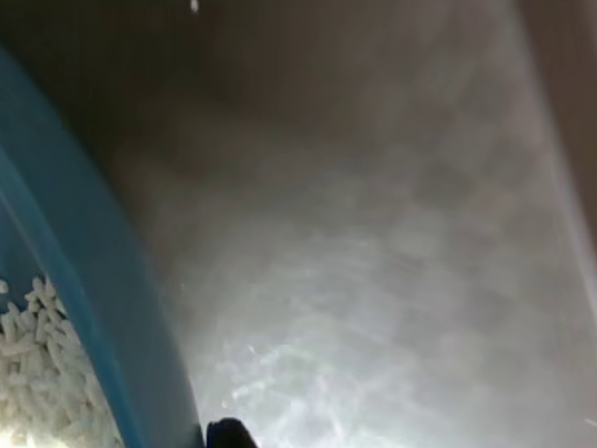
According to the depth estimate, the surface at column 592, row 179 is 6.8 inches from the camera.
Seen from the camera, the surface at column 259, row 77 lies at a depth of 6.3 inches.
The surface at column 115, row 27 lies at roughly 6.1 inches from the camera.
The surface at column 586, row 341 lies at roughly 7.0 inches from the camera.
